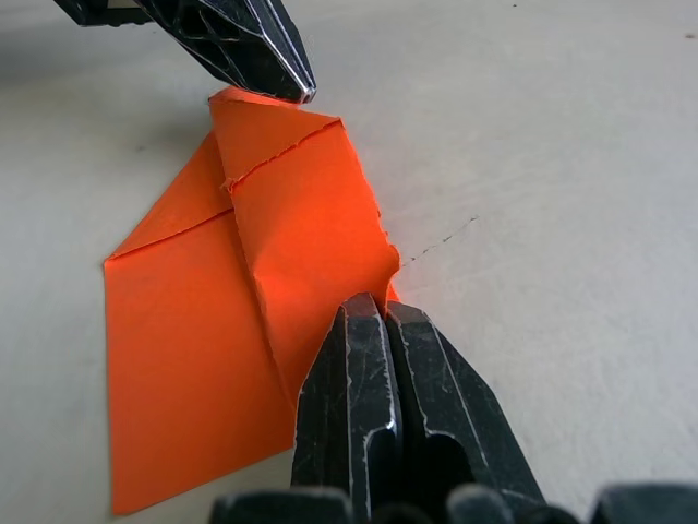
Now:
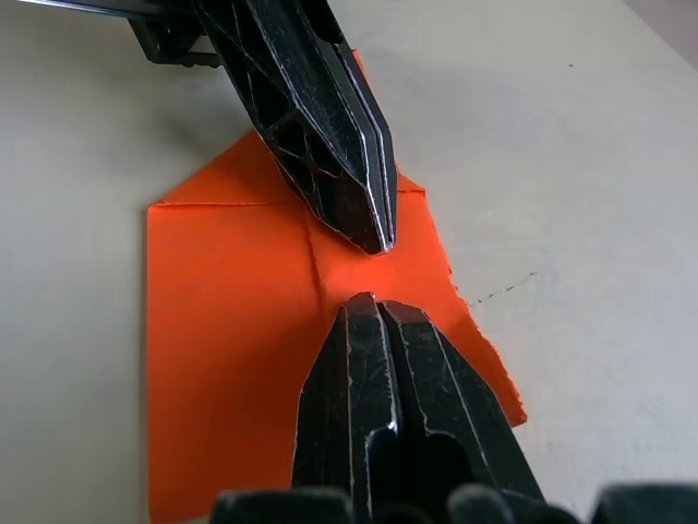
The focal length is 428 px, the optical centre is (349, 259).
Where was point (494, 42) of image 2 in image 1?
out of view
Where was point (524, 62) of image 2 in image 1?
out of view
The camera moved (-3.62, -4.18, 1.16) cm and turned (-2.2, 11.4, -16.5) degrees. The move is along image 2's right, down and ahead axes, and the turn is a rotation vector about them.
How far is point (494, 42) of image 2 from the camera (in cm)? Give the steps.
Same point in image 1: out of view, so can't triangulate
Depth by eye ~ 20.3 cm
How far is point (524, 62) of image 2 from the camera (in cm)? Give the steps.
Same point in image 1: out of view, so can't triangulate
Depth by eye ~ 19.9 cm
